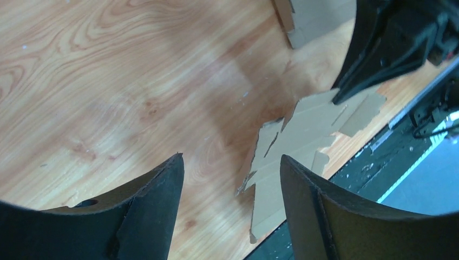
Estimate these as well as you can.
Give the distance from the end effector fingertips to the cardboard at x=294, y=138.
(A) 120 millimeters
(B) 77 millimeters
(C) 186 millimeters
(A) 120 millimeters

